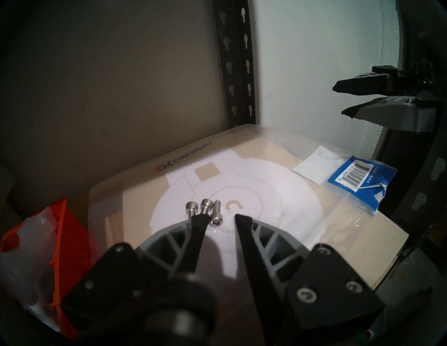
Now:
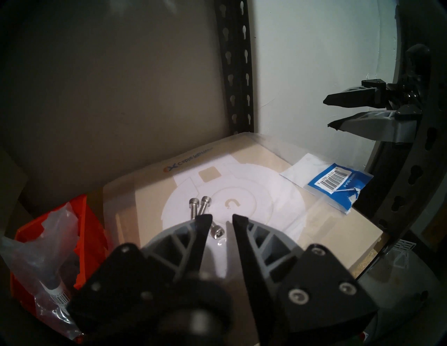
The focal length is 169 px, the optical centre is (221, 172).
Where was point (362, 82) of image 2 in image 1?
[373, 68]
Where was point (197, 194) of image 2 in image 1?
[193, 194]
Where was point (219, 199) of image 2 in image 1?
[219, 200]
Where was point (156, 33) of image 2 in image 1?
[146, 19]
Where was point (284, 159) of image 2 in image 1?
[294, 153]
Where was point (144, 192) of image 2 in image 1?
[133, 193]
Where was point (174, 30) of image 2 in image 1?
[167, 16]
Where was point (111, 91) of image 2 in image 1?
[99, 83]
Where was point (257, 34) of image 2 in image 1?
[257, 20]
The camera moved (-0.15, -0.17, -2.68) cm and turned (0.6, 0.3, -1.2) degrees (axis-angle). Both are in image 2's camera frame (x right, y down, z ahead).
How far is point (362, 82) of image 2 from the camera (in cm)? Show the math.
In image 1: (373, 68)
Lens distortion: too large to triangulate
Depth by eye ≈ 21.2 cm
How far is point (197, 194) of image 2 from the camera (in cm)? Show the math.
In image 1: (193, 194)
Lens distortion: small
With the camera's turn undone = (193, 194) rotated by (-0.6, -0.3, 1.2) degrees = (192, 195)
Parallax in x = 192 − 197 = -5 px, too small to triangulate
Depth by eye ≈ 17.9 cm
